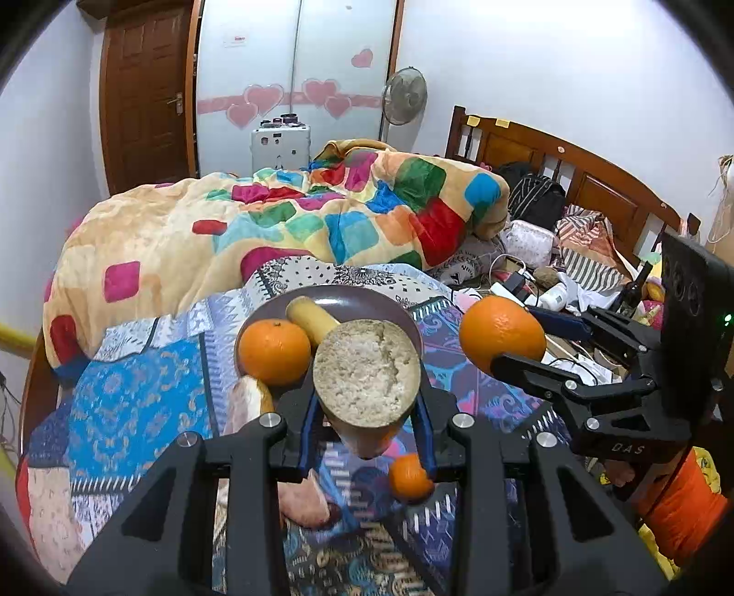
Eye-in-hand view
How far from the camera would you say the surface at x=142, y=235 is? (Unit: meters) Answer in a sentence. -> That's 0.482 metres.
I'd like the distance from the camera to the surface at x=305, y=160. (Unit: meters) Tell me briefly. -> Somewhere near 1.555 metres.
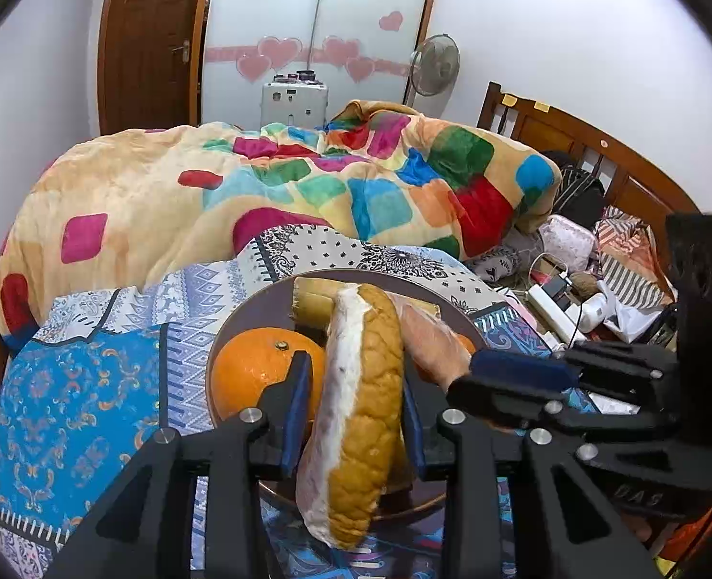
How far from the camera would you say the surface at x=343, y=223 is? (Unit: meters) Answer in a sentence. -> That's 0.445 metres.
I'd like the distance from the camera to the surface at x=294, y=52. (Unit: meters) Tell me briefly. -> Somewhere near 1.377 metres.
